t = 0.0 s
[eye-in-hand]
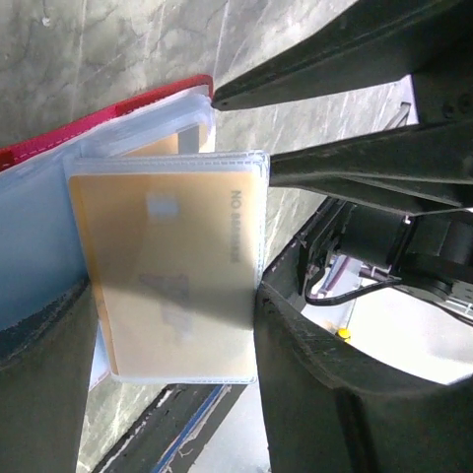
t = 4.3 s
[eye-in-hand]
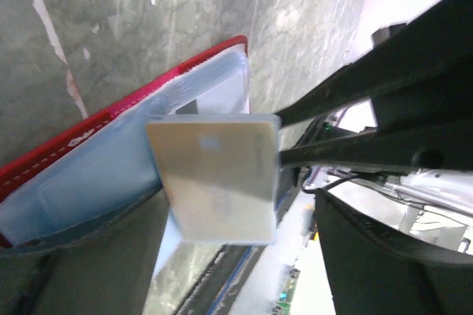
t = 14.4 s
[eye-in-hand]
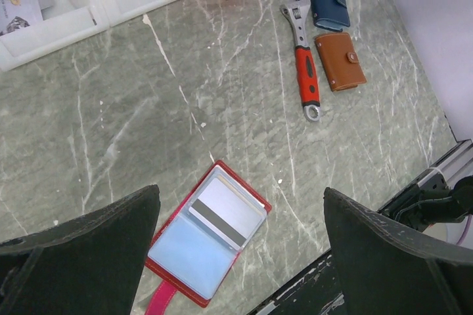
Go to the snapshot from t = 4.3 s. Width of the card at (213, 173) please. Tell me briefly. The real width of the card at (213, 173) is roughly 55 mm.
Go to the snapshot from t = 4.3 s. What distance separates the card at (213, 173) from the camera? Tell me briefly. In camera coordinates, the card at (213, 173) has a depth of 130 mm.
